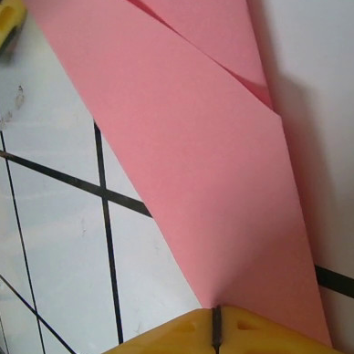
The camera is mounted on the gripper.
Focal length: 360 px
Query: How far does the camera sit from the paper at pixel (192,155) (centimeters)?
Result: Looks like 8.5 centimeters.
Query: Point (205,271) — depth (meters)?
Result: That's 0.091 meters.
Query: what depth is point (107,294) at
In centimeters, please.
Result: Looks like 14.4 centimeters.
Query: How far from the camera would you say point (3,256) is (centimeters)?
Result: Around 25.6 centimeters.
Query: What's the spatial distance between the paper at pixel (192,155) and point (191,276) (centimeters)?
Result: About 3.4 centimeters.
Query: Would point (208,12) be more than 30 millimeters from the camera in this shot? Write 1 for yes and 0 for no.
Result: 1
